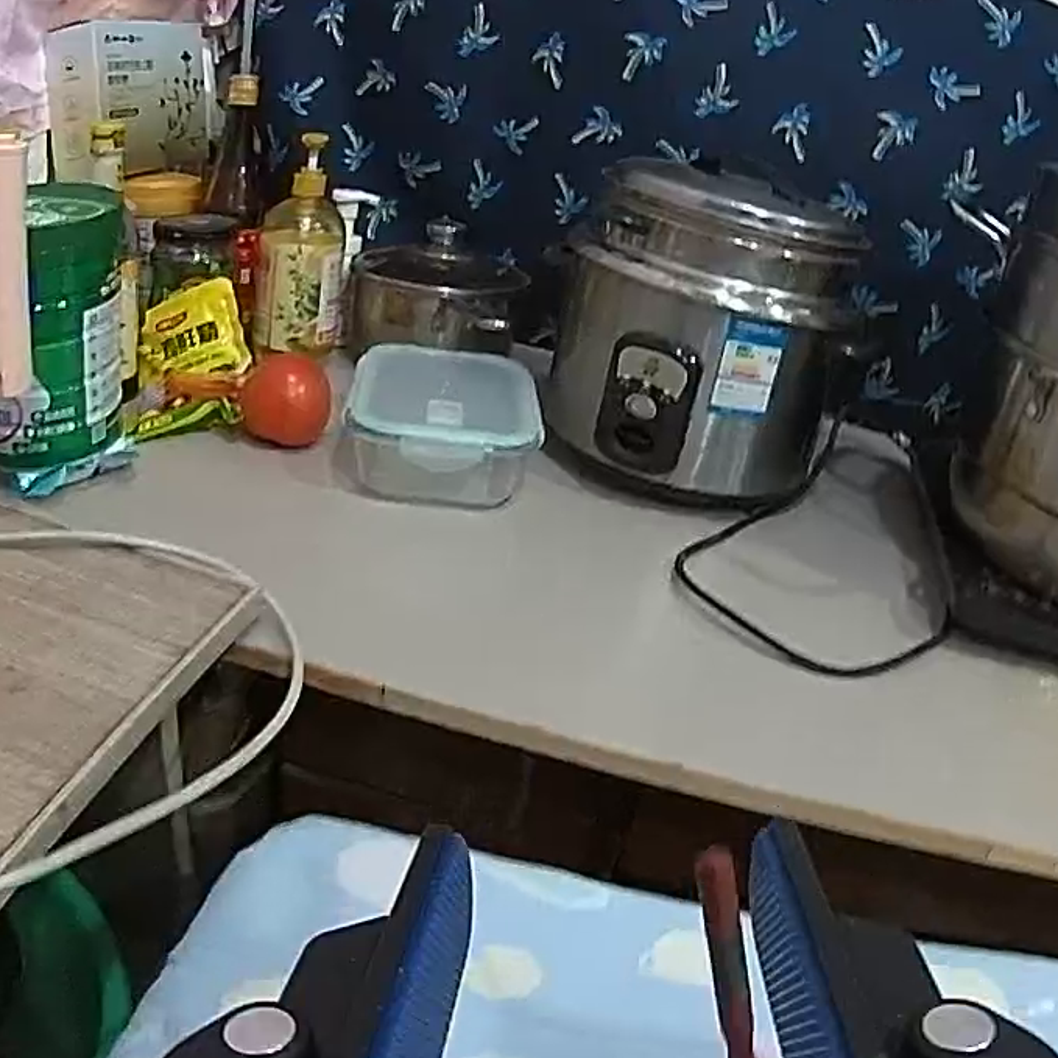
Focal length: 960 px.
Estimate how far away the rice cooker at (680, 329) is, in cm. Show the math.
Physical size ≈ 24.1 cm
Opposite edges: (563, 313), (856, 355)
Size in pixels = √((856 - 563)² + (355 - 313)²) = 296 px
Distance from the camera = focal length · physical size / size in pixels = 960 · 24.1 / 296 = 78.2 cm
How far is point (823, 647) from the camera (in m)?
0.652
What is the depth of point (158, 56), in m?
0.802
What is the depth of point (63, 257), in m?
0.532
